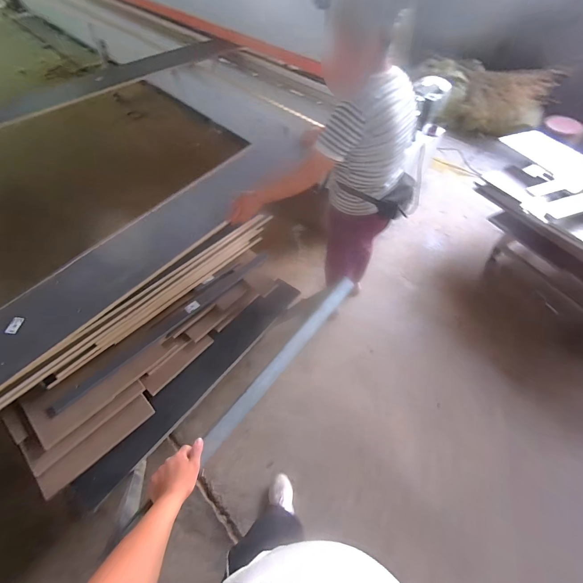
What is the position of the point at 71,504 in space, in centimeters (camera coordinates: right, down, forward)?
(-96.5, 93.4, 127.3)

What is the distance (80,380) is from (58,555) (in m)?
0.766

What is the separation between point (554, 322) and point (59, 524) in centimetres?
285.7

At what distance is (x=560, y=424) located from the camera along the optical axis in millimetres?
1726

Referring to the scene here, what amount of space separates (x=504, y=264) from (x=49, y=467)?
2.768 meters

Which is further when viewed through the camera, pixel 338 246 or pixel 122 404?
pixel 338 246

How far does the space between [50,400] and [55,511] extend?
56.3 centimetres

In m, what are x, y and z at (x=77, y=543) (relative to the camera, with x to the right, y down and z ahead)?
(-0.918, 1.083, 1.248)

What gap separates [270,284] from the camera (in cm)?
154.7

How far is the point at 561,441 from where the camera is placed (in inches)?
67.12

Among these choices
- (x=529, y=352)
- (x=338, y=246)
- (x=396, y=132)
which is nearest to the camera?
(x=396, y=132)

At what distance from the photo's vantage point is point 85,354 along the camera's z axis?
1.161 metres

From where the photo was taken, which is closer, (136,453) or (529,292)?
(136,453)

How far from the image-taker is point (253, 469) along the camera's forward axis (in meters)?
1.464

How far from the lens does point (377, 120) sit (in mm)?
1015

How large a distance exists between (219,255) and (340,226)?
2.061ft

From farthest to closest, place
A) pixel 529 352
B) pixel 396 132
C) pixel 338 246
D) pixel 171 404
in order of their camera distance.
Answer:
pixel 529 352, pixel 338 246, pixel 171 404, pixel 396 132

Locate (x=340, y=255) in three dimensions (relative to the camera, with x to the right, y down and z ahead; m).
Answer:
(0.248, -0.180, 1.460)

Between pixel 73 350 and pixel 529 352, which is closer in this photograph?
pixel 73 350

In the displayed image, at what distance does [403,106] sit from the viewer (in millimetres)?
1100

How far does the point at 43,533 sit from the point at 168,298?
3.559 ft

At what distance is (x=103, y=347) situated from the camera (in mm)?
1210

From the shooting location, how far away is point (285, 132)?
2.277 meters
